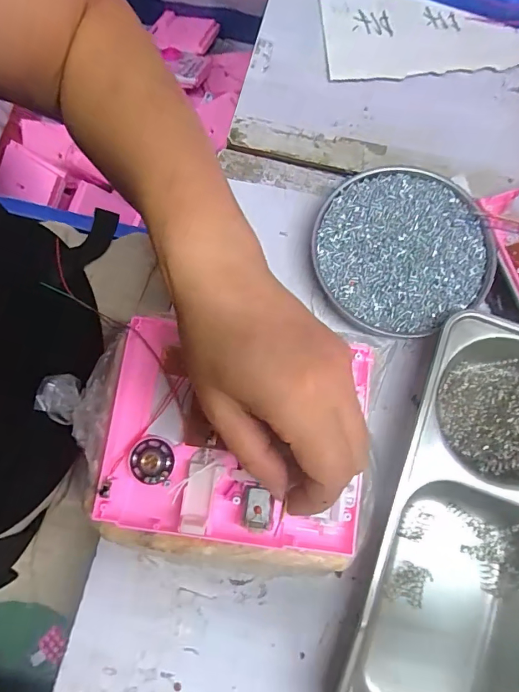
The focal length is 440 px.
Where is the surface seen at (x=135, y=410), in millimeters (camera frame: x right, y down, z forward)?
(-83, 43, 295)

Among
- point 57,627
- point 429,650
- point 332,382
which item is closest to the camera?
point 332,382

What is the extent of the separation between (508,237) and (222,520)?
29.3 centimetres

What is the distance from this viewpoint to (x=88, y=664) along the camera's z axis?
29.1cm

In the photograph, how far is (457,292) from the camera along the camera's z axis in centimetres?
33.0

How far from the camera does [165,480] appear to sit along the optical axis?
281 millimetres

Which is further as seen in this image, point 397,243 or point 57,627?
point 57,627

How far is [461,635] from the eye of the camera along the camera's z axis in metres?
0.292

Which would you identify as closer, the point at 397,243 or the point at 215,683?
the point at 215,683

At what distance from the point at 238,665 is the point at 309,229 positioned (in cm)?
31.4

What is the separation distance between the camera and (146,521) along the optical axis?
0.278 meters

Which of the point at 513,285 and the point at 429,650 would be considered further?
the point at 513,285

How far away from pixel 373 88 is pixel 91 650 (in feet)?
1.584

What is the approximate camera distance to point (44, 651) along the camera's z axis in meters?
0.901

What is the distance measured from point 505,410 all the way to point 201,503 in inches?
8.49

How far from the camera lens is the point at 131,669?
0.951 ft

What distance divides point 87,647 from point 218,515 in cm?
12.9

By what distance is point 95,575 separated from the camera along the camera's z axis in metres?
0.304

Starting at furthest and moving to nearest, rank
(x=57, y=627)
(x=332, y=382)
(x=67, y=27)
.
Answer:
(x=57, y=627), (x=67, y=27), (x=332, y=382)

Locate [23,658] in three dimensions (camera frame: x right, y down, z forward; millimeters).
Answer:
(-480, 634, 893)

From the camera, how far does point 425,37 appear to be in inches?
15.64

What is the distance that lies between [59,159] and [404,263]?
825 mm

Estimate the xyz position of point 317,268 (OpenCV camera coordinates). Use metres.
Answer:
(0.045, -0.059, 0.338)
